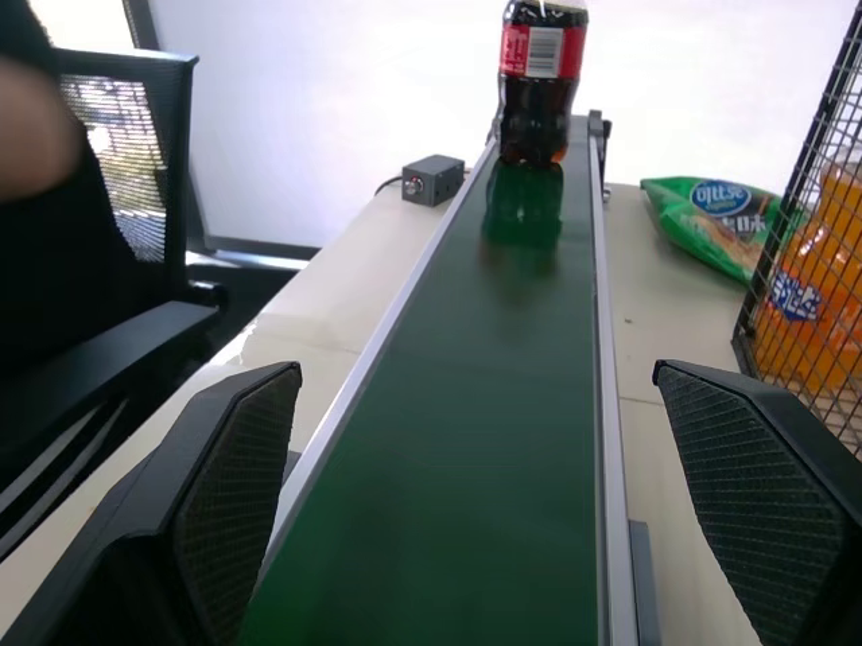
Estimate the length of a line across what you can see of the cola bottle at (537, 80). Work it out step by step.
Actual span ≈ 5.6 cm
Opposite edges: (498, 77), (577, 85)
Span in pixels = √((577 − 498)² + (85 − 77)²) = 79 px
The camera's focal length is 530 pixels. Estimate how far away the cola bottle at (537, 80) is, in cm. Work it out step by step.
Distance = focal length × actual span ÷ span in pixels = 530 × 5.6 ÷ 79 = 37.6 cm
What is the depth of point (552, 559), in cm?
12.8
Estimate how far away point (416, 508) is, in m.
0.141
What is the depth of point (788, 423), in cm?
7.0
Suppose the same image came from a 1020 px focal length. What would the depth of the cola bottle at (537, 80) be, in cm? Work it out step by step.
Distance = focal length × actual span ÷ span in pixels = 1020 × 5.6 ÷ 79 = 72.3 cm
